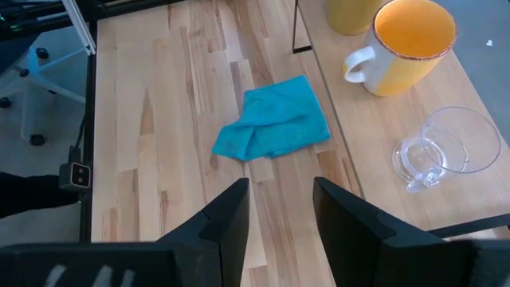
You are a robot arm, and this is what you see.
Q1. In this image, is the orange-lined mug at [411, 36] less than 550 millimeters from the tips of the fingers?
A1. Yes.

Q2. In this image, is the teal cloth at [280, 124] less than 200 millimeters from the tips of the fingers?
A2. No.

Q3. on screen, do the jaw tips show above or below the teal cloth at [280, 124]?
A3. Below.

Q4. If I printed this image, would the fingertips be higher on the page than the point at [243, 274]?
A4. Yes.

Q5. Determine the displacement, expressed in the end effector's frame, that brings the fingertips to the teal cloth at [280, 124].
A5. 30 millimeters right, then 89 millimeters down, then 398 millimeters forward.

